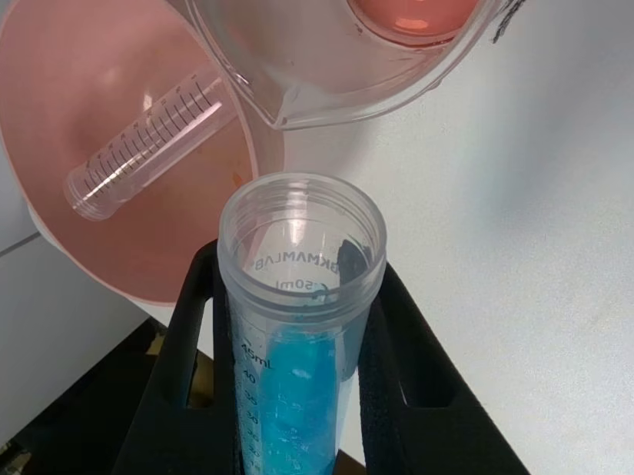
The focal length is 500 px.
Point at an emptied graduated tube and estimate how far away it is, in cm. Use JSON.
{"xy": [194, 110], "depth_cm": 22.6}
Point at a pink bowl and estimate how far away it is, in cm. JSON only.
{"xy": [94, 54], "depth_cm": 24.7}
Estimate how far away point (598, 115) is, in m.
0.19
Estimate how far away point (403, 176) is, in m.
0.24
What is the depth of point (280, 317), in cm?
9.6
